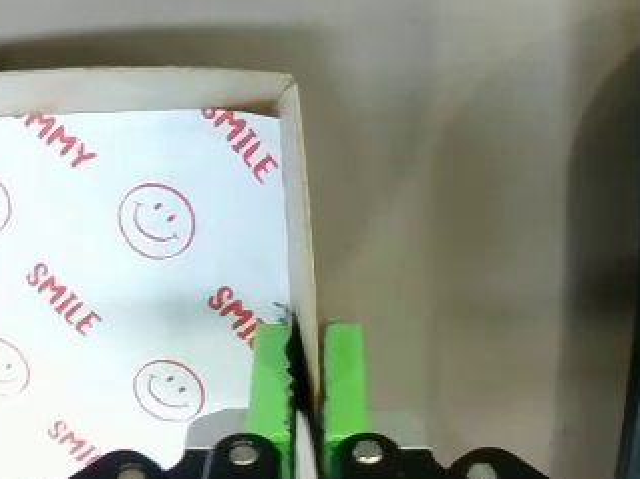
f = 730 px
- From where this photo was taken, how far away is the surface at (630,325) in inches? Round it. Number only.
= 6
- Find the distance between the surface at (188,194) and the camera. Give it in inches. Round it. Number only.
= 6
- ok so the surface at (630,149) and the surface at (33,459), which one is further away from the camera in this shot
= surface at (33,459)
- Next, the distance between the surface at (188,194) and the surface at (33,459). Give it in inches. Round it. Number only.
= 3
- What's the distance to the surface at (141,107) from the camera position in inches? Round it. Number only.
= 6
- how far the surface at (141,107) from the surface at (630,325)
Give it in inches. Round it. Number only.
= 5
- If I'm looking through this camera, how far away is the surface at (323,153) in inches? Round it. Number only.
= 6
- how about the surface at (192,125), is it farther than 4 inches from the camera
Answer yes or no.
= Yes
